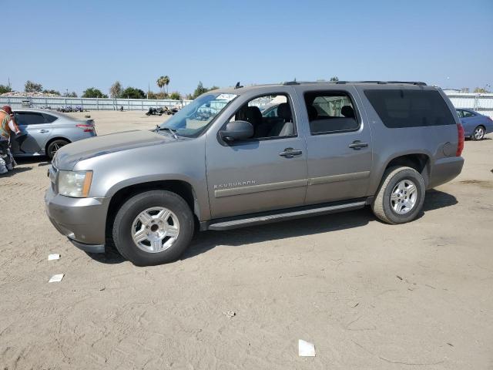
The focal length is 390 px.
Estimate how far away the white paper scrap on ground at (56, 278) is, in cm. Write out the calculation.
Edge pixels: (48, 282), (63, 274)
True size ~ 17.4 cm
Apparent size = sqrt((63 - 48)**2 + (282 - 274)**2) = 17 px
Depth = focal length * true size / apparent size = 390 * 17.4 / 17 = 399.2 cm
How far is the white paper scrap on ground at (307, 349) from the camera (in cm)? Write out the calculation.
Edge pixels: (297, 348), (315, 348)
True size ~ 12.3 cm
Apparent size = 315 - 297 = 18 px
Depth = focal length * true size / apparent size = 390 * 12.3 / 18 = 266.5 cm
